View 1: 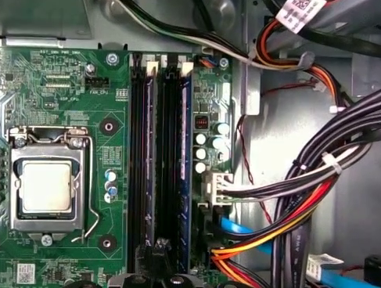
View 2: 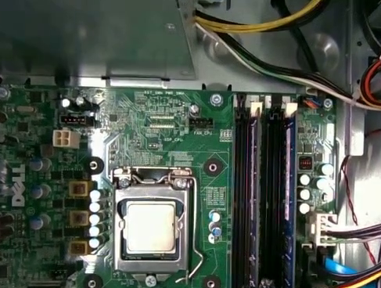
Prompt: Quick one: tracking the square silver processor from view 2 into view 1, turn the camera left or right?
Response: left

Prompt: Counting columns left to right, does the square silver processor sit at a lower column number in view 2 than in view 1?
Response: no

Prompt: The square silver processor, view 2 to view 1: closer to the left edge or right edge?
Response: left edge

